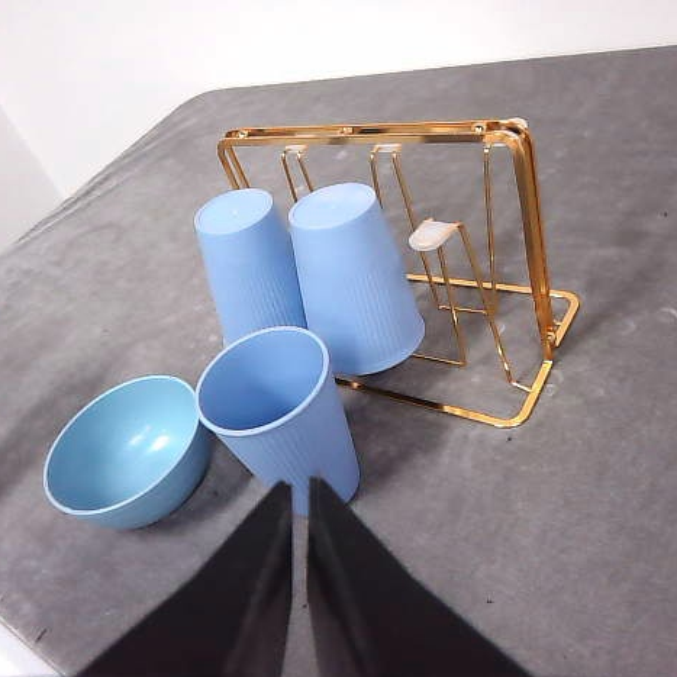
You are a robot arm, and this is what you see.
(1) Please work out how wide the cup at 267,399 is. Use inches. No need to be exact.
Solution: It's about 3in across.
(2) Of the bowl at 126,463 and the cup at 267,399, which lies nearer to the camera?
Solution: I'd say the cup.
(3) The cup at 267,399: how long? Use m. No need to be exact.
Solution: I make the cup at 267,399 about 0.12m.
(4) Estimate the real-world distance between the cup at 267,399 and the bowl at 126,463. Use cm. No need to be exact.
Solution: Close to 15cm.
